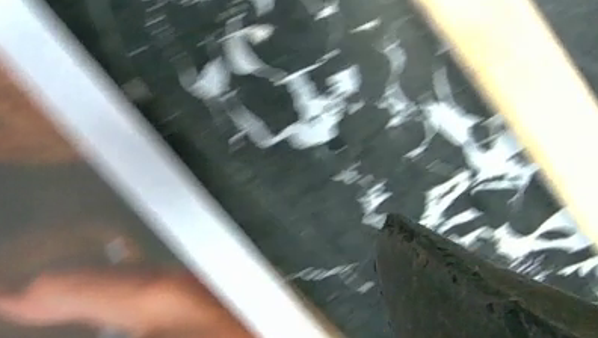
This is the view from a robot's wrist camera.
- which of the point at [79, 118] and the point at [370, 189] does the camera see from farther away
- The point at [370, 189].
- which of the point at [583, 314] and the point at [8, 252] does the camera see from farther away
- The point at [8, 252].
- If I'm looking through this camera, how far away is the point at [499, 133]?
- 18.5 cm.
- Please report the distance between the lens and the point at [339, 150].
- 18.2 cm.
